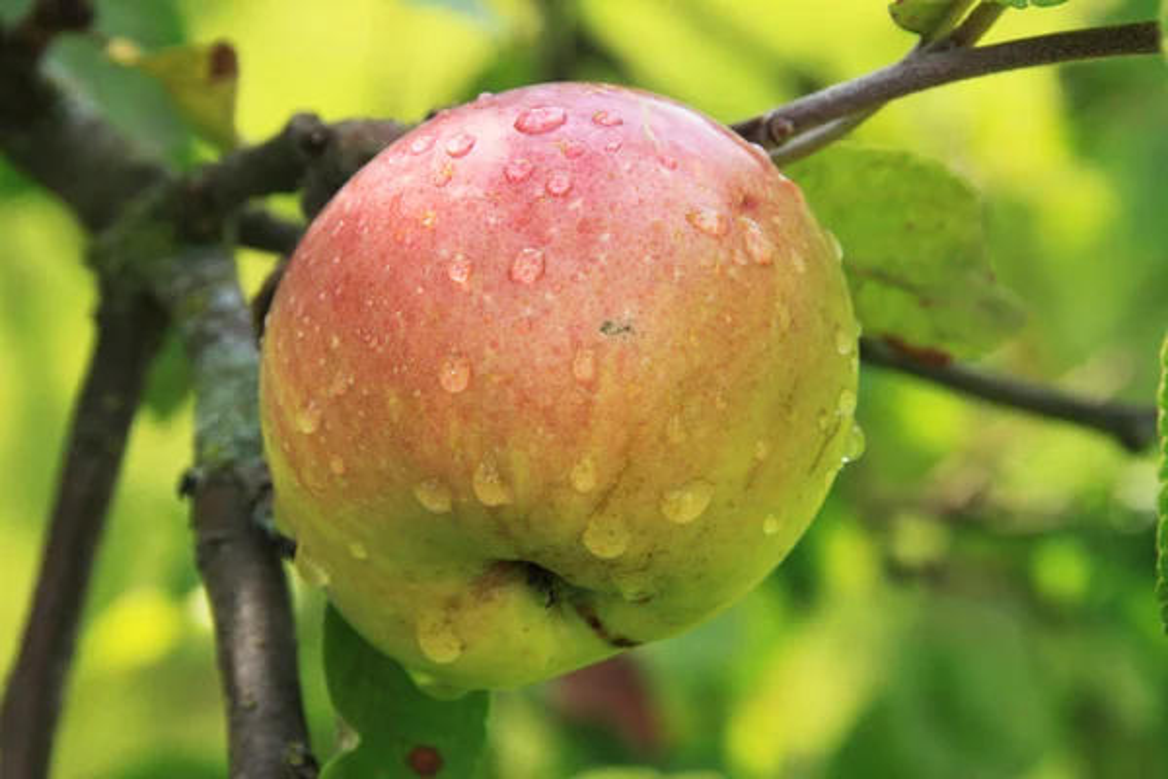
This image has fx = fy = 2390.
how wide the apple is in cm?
7.2
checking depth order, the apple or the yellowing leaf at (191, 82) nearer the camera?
apple
